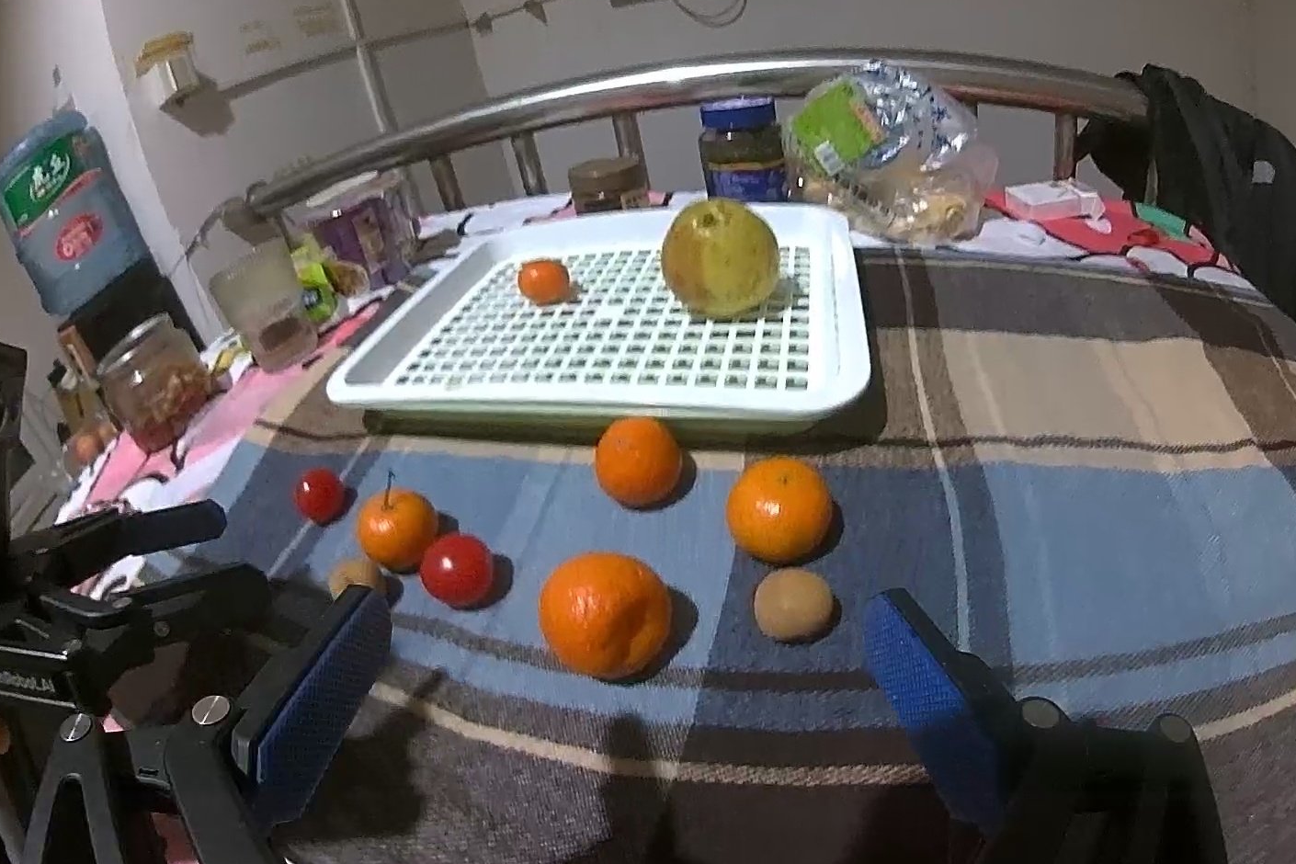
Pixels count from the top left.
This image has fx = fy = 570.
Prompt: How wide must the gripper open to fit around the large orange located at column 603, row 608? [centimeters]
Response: 4.3 cm

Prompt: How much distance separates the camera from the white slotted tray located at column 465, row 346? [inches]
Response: Somewhere near 14.9 in.

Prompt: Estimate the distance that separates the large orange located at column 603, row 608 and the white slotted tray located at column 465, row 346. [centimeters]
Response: About 25.8 cm apart.

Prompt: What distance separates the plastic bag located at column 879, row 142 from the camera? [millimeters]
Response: Its depth is about 377 mm.

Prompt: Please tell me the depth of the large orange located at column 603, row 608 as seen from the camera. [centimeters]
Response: 16.9 cm.

